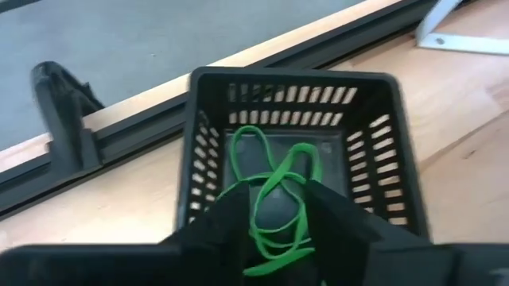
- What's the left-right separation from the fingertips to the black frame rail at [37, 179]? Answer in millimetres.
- 137 millimetres to the left
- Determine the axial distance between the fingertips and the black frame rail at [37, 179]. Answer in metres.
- 0.035 metres
